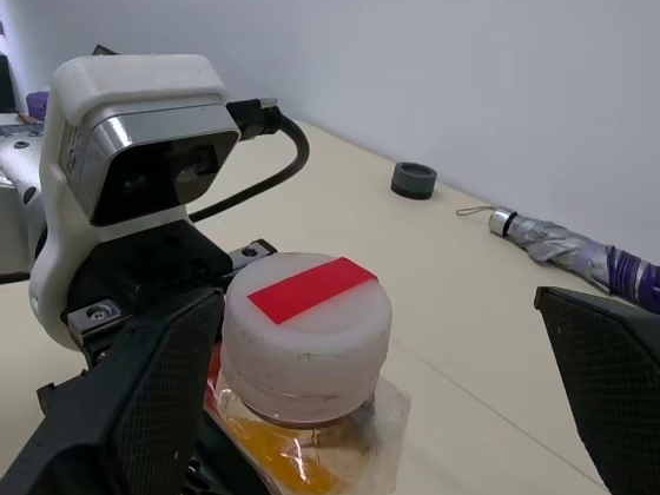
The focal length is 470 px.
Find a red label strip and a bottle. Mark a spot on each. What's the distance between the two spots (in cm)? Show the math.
Red label strip: at (309, 288), depth ~ 11.1 cm
Bottle: at (304, 402), depth ~ 10.4 cm
Difference in the image plane ~ 2.5 cm
Depth difference = 11.1 - 10.4 = 0.7 cm
Straight-line distance = sqrt(difference in the image plane**2 + depth difference**2) = sqrt(2.5**2 + 0.7**2) = 2.6 cm
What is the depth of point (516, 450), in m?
0.312
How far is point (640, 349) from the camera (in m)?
0.070
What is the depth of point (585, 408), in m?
0.084
